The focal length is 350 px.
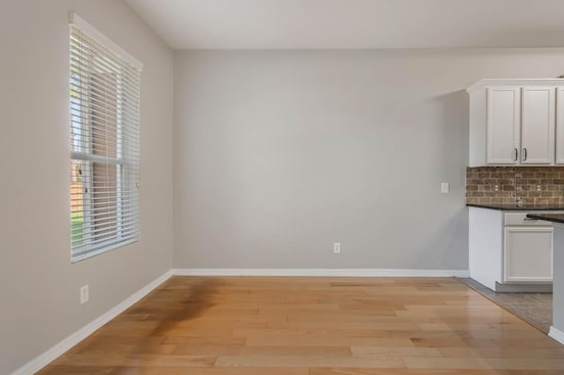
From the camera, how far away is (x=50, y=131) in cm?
226

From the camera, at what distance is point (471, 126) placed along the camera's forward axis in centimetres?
401

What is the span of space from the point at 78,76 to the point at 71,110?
28 cm

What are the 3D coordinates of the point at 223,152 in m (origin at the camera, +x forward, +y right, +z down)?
(4.28, -0.71, -0.42)

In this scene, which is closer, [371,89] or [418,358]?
[418,358]

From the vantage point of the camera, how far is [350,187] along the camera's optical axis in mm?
4199

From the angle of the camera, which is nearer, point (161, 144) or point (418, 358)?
point (418, 358)

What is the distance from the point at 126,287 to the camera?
3.20m

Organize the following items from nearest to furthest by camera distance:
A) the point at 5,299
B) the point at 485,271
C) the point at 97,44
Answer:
the point at 5,299 → the point at 97,44 → the point at 485,271

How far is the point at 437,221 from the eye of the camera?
4127mm

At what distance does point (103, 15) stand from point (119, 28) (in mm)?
231

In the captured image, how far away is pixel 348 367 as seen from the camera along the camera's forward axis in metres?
2.11

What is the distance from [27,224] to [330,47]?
11.3ft

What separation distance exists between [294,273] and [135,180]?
208 centimetres

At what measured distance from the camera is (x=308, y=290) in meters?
3.65

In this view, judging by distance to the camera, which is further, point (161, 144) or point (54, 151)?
point (161, 144)

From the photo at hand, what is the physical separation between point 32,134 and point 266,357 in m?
1.97

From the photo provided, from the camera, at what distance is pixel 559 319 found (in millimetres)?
2406

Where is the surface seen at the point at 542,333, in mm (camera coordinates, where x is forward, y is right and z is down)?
(2537, 1955, 1098)

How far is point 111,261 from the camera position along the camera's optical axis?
2.97 m

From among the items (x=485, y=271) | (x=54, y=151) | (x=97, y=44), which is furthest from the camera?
(x=485, y=271)

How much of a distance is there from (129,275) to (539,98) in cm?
455

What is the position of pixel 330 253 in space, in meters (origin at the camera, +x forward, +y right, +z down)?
(4.22, 0.59, 0.81)
